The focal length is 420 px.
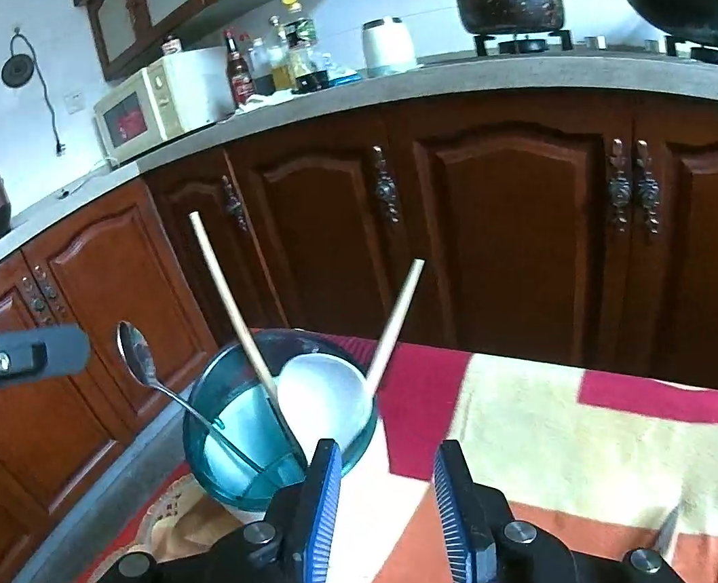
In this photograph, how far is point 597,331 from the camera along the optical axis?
663mm

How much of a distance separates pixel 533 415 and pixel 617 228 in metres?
0.426

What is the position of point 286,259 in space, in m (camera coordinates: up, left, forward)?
(0.077, 0.172, 0.983)

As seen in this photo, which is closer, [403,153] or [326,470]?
[326,470]

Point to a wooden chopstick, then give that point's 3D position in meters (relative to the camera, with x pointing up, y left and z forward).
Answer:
(235, 312), at (-0.013, 0.083, 0.271)

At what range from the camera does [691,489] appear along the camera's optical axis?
205mm

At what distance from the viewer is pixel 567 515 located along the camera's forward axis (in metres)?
0.239

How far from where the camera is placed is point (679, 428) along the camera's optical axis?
0.228 metres

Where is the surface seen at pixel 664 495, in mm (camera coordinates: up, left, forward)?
(-139, -220, 214)

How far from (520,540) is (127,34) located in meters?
1.794

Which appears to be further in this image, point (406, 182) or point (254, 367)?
point (406, 182)

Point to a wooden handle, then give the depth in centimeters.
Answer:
(387, 347), 21.8 centimeters

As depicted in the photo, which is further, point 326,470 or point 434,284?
point 434,284

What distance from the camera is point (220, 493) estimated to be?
0.660 feet

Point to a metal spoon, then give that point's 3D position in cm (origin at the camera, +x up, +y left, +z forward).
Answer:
[140, 353], at (-3.4, 13.3, 22.8)

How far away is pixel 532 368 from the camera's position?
12.16 inches

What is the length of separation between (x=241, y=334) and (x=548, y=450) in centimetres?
23.6

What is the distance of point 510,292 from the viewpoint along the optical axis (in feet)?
2.385

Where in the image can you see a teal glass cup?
(239,436)

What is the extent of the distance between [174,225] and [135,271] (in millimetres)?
176

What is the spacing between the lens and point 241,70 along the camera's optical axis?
1.091 meters
